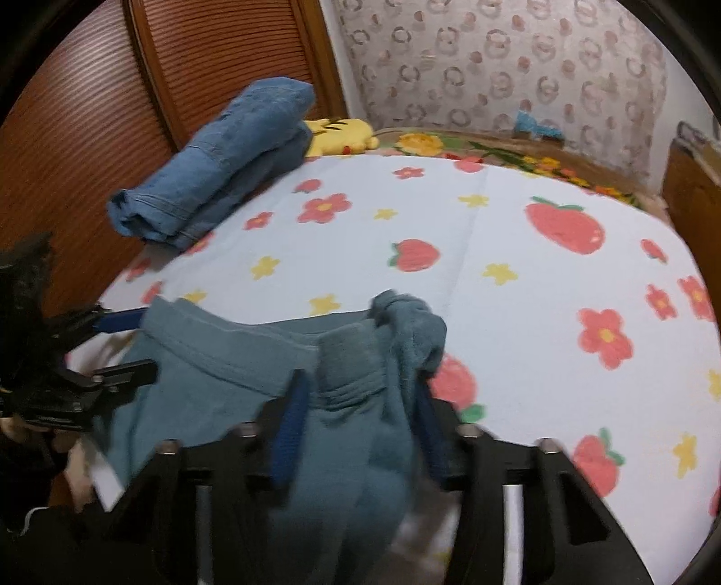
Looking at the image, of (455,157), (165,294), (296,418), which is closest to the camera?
(296,418)

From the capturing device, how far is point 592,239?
0.647 feet

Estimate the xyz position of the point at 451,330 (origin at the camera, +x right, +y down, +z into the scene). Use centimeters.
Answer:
(6.1, 1.0, 17.4)

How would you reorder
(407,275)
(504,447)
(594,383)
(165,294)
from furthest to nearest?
1. (165,294)
2. (407,275)
3. (594,383)
4. (504,447)

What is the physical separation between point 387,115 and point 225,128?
6.523 feet

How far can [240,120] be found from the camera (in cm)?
25.5

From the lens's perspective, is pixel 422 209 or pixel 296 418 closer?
pixel 296 418

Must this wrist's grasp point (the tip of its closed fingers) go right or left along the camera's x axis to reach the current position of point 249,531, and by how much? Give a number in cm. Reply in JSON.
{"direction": "left", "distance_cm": 2.3}

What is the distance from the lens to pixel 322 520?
0.099m

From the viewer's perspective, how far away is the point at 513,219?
23.3cm

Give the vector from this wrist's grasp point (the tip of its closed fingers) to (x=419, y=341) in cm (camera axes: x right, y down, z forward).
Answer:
(3.1, -2.4, 0.8)

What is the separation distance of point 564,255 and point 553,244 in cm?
1.6

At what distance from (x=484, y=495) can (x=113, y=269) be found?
2.617 ft

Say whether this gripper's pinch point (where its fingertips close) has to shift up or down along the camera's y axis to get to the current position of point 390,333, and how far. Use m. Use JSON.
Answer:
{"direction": "up", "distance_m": 0.027}

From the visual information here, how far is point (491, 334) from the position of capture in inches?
6.54

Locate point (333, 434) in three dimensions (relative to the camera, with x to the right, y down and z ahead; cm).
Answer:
(-0.9, 5.4, 12.3)

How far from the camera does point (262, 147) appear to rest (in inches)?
11.31

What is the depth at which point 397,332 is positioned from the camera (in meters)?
0.141

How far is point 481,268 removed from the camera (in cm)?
20.3

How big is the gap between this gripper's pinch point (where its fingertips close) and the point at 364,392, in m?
0.004

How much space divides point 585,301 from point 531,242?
0.073m

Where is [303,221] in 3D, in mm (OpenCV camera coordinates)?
(-52, -97, 291)

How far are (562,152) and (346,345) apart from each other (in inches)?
53.91

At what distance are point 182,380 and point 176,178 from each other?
21.7 cm

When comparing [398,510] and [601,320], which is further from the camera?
[601,320]

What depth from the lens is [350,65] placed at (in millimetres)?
1528

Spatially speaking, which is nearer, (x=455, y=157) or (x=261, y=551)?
(x=261, y=551)
